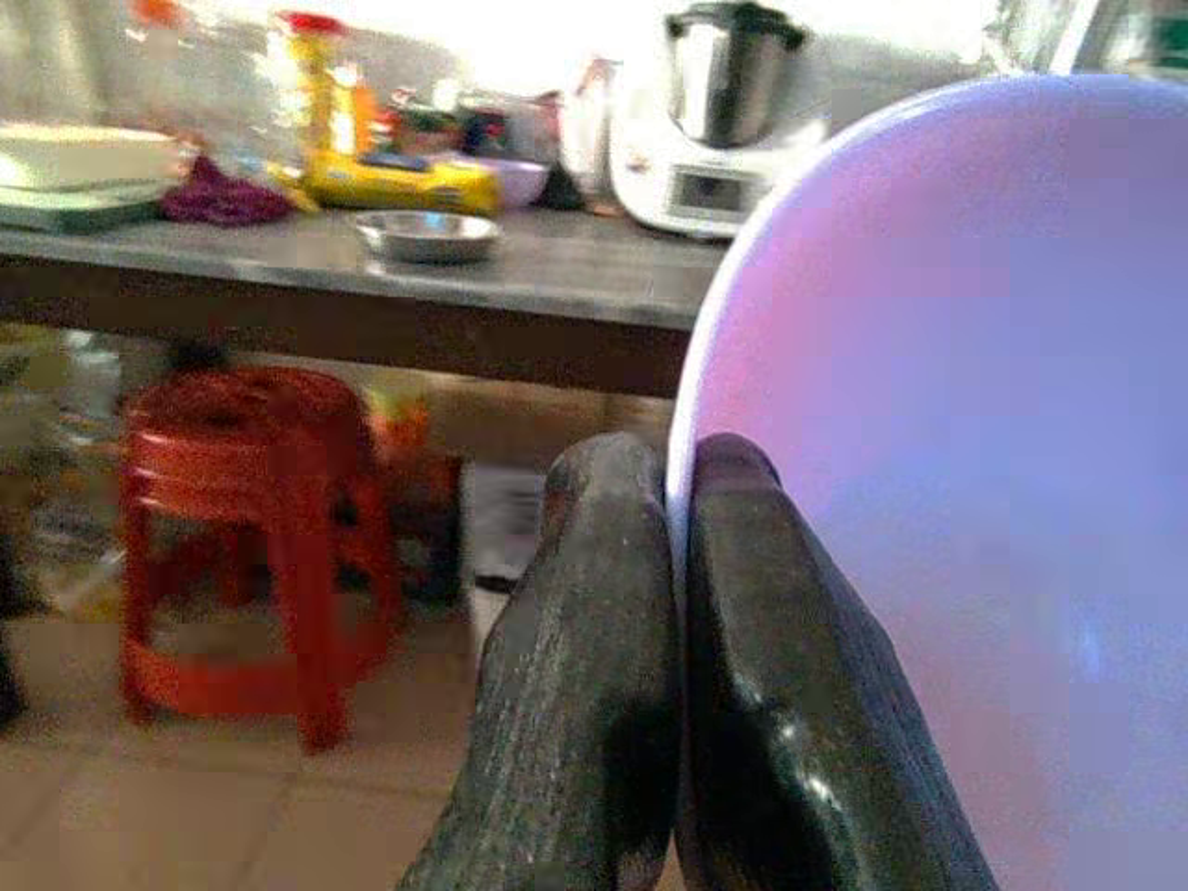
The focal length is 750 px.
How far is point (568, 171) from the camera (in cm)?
123.1
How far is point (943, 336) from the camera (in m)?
0.125
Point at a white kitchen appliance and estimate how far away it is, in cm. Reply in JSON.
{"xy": [719, 116], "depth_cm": 100.7}
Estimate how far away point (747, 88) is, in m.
0.982
